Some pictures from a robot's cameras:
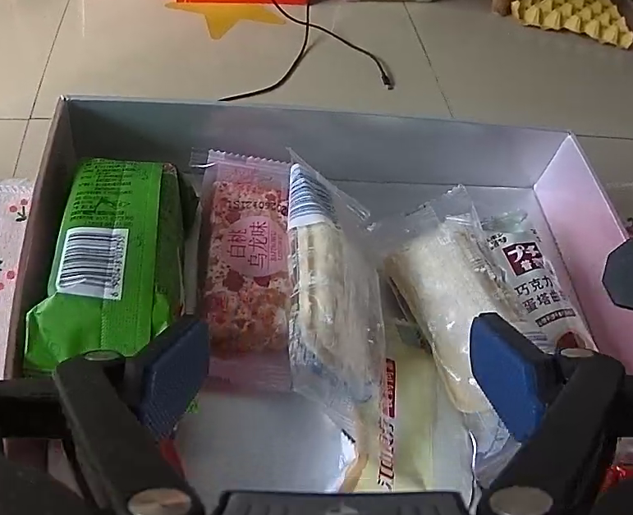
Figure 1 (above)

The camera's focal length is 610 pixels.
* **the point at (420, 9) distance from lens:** 1003 millimeters.
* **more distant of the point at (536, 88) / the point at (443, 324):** The point at (536, 88).
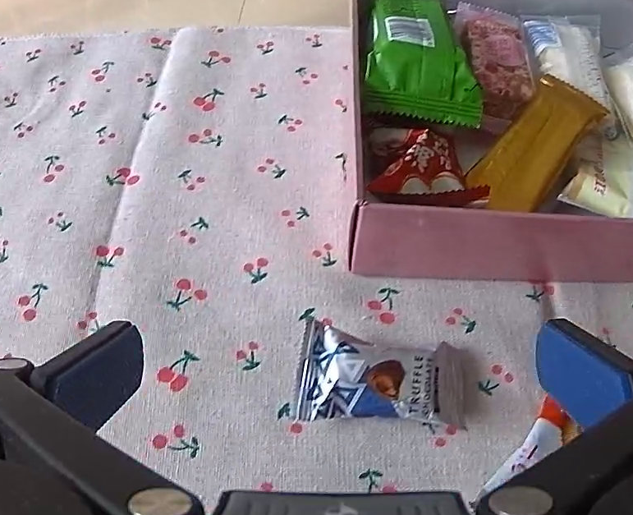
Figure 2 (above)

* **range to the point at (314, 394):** 217 millimeters.
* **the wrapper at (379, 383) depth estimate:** 212 millimeters.
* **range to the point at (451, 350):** 231 millimeters.
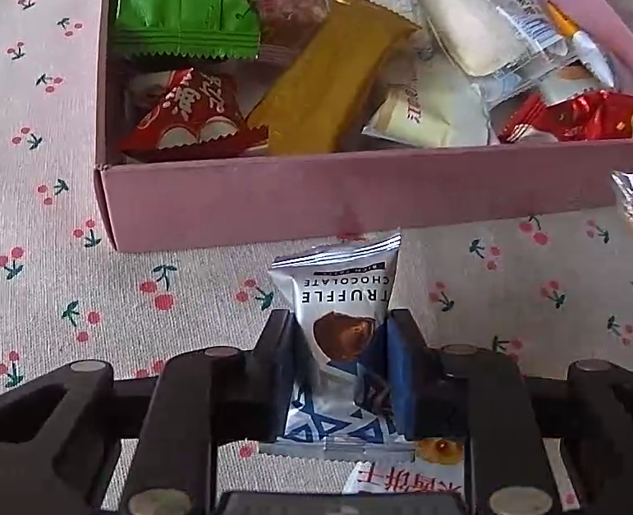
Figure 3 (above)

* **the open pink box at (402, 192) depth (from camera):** 206 millimeters.
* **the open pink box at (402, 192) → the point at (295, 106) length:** 55 millimeters.
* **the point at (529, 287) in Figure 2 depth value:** 254 millimeters.
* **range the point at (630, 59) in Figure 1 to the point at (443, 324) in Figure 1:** 1099 millimeters.
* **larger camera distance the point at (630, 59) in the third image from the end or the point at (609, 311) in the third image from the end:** The point at (630, 59) in the third image from the end.
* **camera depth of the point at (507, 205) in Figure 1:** 307 millimeters.
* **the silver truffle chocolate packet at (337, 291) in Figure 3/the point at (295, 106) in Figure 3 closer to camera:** The silver truffle chocolate packet at (337, 291) in Figure 3.
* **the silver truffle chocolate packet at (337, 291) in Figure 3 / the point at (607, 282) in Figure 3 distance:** 148 millimeters.
